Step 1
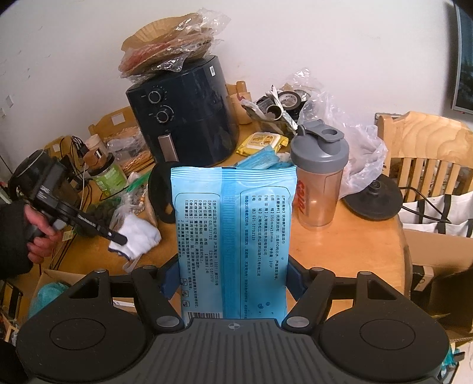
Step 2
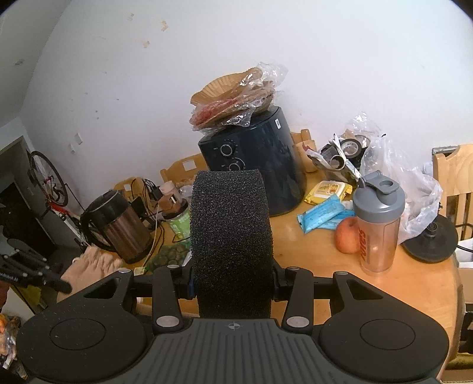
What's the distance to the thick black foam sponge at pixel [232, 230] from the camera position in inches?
Around 4.1 inches

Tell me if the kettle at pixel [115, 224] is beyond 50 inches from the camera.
No

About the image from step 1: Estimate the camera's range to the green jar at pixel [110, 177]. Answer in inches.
Around 22.2 inches

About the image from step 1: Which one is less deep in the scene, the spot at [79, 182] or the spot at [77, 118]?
The spot at [79, 182]

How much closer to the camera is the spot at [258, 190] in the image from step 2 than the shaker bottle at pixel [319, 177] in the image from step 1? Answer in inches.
7.0 inches

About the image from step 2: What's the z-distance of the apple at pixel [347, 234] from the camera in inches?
Around 15.5 inches

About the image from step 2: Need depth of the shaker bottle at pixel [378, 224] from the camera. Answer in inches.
Around 10.7 inches

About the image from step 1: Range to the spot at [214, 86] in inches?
Around 18.9 inches

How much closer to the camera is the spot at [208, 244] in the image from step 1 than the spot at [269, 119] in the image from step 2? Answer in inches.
15.4 inches

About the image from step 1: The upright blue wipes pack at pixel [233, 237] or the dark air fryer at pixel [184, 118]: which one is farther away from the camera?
The dark air fryer

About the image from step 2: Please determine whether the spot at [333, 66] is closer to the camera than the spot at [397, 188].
No

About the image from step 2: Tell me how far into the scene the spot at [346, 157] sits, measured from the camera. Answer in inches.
Around 19.8 inches

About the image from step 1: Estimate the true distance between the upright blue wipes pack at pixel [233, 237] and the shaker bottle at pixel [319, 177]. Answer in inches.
Around 8.6 inches

